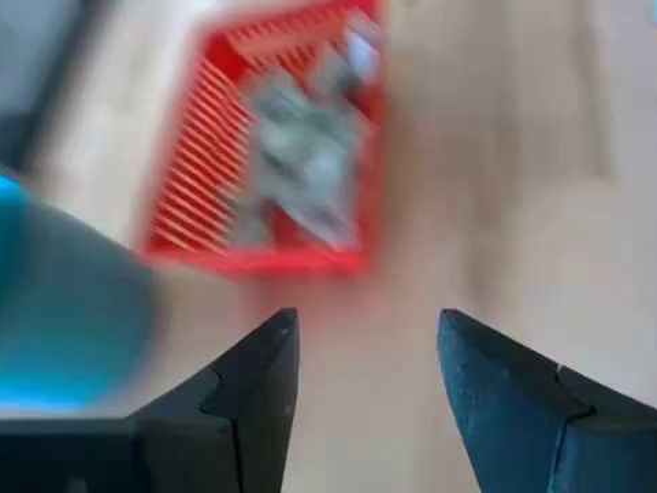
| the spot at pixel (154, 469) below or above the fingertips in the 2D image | below |
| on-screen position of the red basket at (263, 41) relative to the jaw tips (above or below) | above |
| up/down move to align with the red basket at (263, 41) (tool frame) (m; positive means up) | 0.08 |
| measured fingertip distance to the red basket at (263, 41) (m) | 0.21 |
